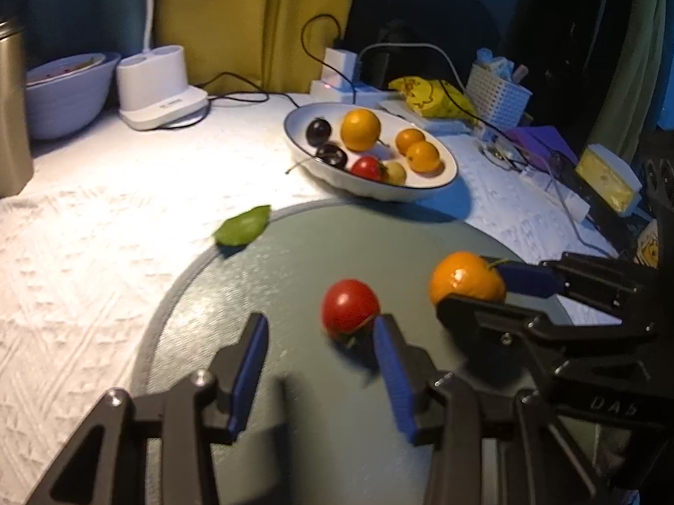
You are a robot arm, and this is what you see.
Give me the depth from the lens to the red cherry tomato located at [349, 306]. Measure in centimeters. 13.5 centimeters
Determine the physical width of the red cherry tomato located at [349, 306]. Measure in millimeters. 28 millimeters
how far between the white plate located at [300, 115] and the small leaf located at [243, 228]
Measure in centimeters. 16.4 centimeters
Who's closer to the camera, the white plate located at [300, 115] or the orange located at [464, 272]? The orange
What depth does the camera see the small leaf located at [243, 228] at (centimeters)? 19.5 centimeters
